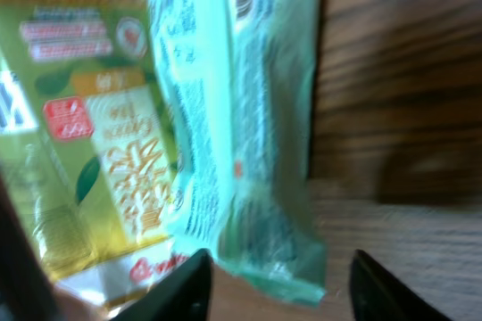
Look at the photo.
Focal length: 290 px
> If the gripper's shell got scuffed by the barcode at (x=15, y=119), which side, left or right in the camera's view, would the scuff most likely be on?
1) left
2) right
1) left
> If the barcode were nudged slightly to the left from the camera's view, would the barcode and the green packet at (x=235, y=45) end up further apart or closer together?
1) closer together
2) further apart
2) further apart
